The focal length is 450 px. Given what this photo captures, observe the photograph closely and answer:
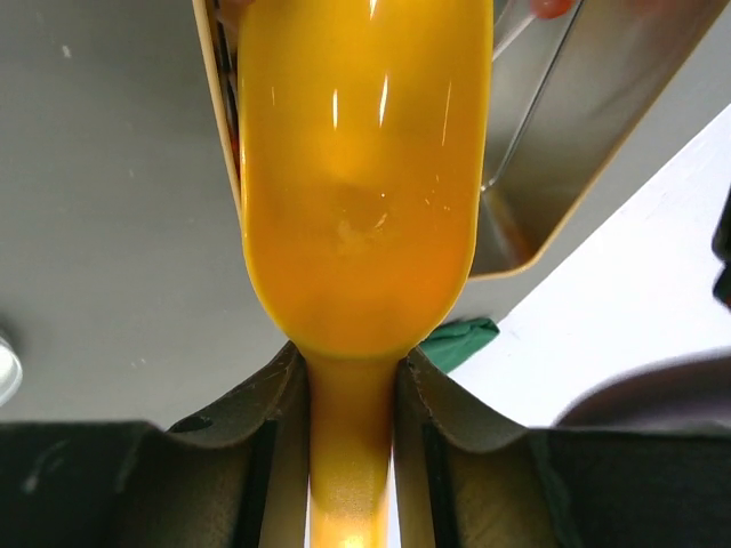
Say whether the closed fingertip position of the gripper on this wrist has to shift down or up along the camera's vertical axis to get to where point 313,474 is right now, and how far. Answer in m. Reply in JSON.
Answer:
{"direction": "down", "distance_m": 0.032}

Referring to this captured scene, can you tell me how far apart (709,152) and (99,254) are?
1.613 feet

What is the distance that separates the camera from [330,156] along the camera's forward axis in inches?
3.80

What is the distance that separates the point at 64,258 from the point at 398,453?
0.470 feet

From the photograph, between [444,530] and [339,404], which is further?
[339,404]

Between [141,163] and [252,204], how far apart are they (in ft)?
0.24

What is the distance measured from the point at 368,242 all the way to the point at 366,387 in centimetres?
3.6

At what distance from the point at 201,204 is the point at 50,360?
11.1cm

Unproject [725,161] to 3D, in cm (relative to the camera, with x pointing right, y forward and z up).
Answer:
(32.5, 39.8, 10.5)

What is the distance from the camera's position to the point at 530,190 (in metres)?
0.18

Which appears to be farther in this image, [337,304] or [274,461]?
[337,304]

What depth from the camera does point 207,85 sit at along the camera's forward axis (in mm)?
142

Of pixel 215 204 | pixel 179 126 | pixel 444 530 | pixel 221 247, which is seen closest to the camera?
pixel 444 530

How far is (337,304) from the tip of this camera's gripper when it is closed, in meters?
0.05

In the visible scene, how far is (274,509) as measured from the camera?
0.07 metres

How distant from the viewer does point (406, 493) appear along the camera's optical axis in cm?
9.9

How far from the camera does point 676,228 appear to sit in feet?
1.43

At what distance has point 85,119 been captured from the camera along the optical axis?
5.20 inches

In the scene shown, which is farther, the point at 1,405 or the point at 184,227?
the point at 1,405

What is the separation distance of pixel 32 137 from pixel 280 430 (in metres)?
0.12

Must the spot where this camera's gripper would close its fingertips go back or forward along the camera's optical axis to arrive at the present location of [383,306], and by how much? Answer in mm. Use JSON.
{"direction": "back", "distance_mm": 42}

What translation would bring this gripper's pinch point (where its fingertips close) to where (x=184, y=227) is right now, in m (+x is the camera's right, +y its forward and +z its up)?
(-0.072, 0.037, 0.041)

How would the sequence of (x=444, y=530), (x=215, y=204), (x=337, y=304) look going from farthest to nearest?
(x=215, y=204) > (x=337, y=304) > (x=444, y=530)

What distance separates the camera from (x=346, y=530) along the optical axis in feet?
0.39

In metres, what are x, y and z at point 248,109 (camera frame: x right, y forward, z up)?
(-0.026, 0.100, 0.038)

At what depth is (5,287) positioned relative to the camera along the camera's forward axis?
6.48 inches

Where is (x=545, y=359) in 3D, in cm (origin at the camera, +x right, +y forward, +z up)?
(23.0, 57.0, -10.4)
